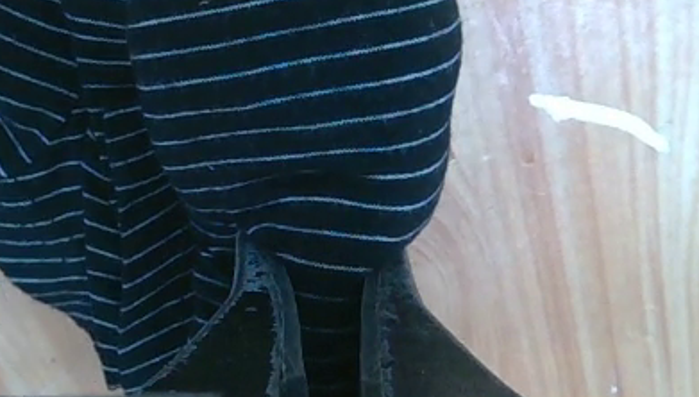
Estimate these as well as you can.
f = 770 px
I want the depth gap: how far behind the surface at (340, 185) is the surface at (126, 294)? Roughly 1.0 in
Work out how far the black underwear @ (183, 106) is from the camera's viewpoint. Roughly 4.8 in
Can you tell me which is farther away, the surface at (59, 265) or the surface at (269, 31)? The surface at (59, 265)
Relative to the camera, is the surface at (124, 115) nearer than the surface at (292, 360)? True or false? False
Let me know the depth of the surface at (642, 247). Roughly 7.1 in
